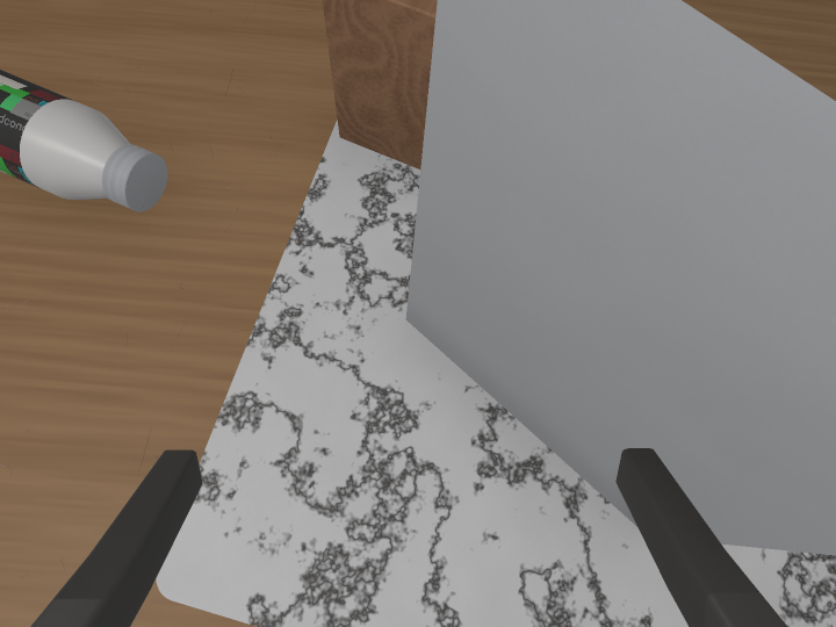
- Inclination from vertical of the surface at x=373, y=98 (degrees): 0
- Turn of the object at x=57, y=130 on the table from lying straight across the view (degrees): 24
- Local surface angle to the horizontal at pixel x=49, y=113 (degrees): 11
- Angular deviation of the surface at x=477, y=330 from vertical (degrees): 0
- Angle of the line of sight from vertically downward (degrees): 20
